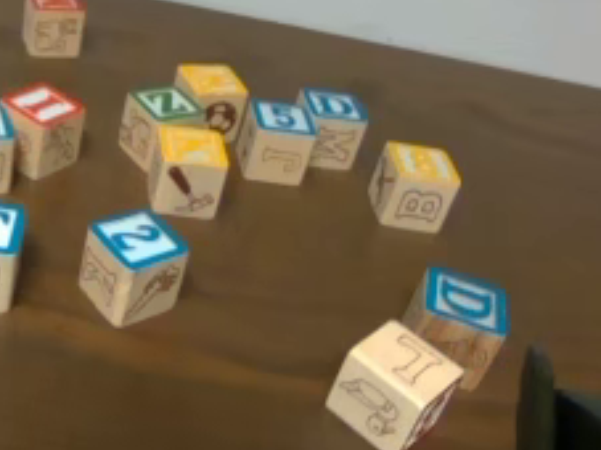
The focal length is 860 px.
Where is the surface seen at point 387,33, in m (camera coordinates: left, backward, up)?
(-0.057, -0.619, 0.133)

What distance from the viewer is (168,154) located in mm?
379

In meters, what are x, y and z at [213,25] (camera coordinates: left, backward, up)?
(0.059, -0.576, 0.134)

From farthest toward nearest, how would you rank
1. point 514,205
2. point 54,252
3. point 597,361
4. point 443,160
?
point 514,205, point 443,160, point 597,361, point 54,252

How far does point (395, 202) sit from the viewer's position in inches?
17.08

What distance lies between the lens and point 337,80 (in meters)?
0.556

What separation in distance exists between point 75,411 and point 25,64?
9.81 inches

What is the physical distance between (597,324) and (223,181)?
0.573 feet

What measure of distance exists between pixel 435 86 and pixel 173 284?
306mm

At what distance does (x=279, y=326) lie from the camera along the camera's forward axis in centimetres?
35.6

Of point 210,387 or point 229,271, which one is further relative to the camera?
point 229,271

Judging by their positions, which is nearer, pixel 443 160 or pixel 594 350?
pixel 594 350

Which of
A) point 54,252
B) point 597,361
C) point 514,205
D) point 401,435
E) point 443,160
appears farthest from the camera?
point 514,205

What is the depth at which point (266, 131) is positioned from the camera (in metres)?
0.423

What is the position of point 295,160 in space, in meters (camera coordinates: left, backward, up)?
(0.004, -0.438, 0.032)

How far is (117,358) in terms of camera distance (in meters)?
0.315

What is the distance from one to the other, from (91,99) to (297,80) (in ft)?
0.460

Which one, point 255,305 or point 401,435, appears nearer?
point 401,435

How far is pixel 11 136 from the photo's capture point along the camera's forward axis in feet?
1.165

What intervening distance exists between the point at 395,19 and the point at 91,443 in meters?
0.416

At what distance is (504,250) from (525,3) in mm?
232

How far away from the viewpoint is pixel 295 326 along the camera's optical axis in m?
0.359

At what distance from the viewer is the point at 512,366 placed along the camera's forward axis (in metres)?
0.382
